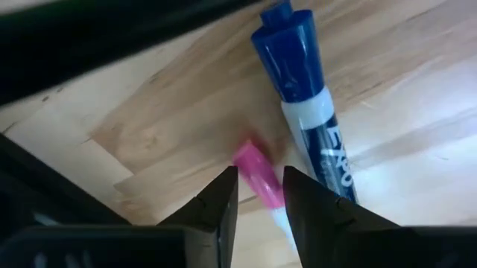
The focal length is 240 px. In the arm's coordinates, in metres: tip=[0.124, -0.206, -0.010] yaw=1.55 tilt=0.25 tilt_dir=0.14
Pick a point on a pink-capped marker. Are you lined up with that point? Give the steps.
Pink-capped marker: pixel (256, 175)
Spot straight below the gripper: (262, 178)
Gap right in the image ≈ -0.003 m
Gap up in the image ≈ 0.004 m
Image right, in the arm's axes = (cos(yaw), sin(yaw)) = (cos(1.55), sin(1.55)) = (0.021, 1.000)
Image up, in the arm's axes = (-sin(yaw), cos(yaw)) = (-1.000, 0.021)
Move = gap right · image right + gap up · image up = -0.003 · (0.021, 1.000) + 0.004 · (-1.000, 0.021) = (-0.004, -0.003) m
Goal = tip + move = (0.124, -0.206) + (-0.004, -0.003) = (0.120, -0.209) m
Length of the move = √((-0.004)² + (-0.003)²) = 0.005 m
Lined up (within 0.02 m)? 0.005 < 0.02, so yes
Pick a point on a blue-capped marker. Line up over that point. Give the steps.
Blue-capped marker: pixel (305, 112)
Spot straight below the gripper: (262, 178)
Gap right in the image ≈ 0.010 m
Gap up in the image ≈ 0.040 m
Image right, in the arm's axes = (cos(yaw), sin(yaw)) = (cos(1.55), sin(1.55)) = (0.021, 1.000)
Image up, in the arm's axes = (-sin(yaw), cos(yaw)) = (-1.000, 0.021)
Move = gap right · image right + gap up · image up = 0.010 · (0.021, 1.000) + 0.040 · (-1.000, 0.021) = (-0.040, 0.011) m
Goal = tip + move = (0.124, -0.206) + (-0.040, 0.011) = (0.084, -0.195) m
Length of the move = √((-0.040)² + 0.011²) = 0.041 m
Lined up before the move (within 0.02 m)? 0.041 ≥ 0.02, so no
